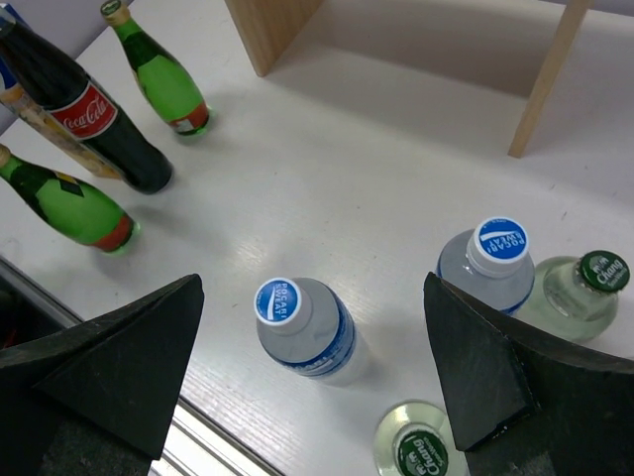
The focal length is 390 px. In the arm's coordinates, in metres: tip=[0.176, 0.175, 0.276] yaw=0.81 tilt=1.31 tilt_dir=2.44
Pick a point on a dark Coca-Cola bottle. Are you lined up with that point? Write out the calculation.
Dark Coca-Cola bottle: pixel (53, 79)
Where the gripper would land if lowered straight down: (376, 367)
Gap right in the image ≈ -0.285 m
Gap up in the image ≈ 0.248 m
Image right, in the arm's axes = (cos(yaw), sin(yaw)) = (cos(0.81), sin(0.81)) = (0.689, 0.724)
Image up, in the arm's axes = (-sin(yaw), cos(yaw)) = (-0.724, 0.689)
Move = gap right * image right + gap up * image up = -0.285 * (0.689, 0.724) + 0.248 * (-0.724, 0.689) = (-0.376, -0.035) m
Goal = tip + move = (0.176, 0.175) + (-0.376, -0.035) = (-0.200, 0.140) m
Distance to move = sqrt((-0.376)^2 + (-0.035)^2) = 0.378 m
Lined up (within 0.02 m)? 0.378 >= 0.02, so no
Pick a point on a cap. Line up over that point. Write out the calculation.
Cap: pixel (498, 243)
Where the gripper would land if lowered straight down: (376, 367)
Gap right in the image ≈ 0.087 m
Gap up in the image ≈ 0.040 m
Image right, in the arm's axes = (cos(yaw), sin(yaw)) = (cos(0.81), sin(0.81)) = (0.689, 0.724)
Image up, in the arm's axes = (-sin(yaw), cos(yaw)) = (-0.724, 0.689)
Move = gap right * image right + gap up * image up = 0.087 * (0.689, 0.724) + 0.040 * (-0.724, 0.689) = (0.031, 0.091) m
Goal = tip + move = (0.176, 0.175) + (0.031, 0.091) = (0.207, 0.266) m
Distance to move = sqrt(0.031^2 + 0.091^2) = 0.096 m
Lined up already (within 0.02 m)? 0.096 >= 0.02, so no
